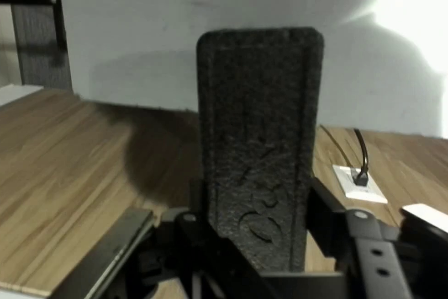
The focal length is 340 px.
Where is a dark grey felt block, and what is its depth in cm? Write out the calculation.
Location: (260, 64)
Edge pixels: (202, 149), (313, 149)
Span in pixels = 313 - 202 = 111 px
Actual span: about 5.0 cm
Distance from the camera = focal length * actual span / span in pixels = 340 * 5.0 / 111 = 15.3 cm
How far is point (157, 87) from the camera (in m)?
0.232
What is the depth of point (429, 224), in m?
0.117
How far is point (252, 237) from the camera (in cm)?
16.4
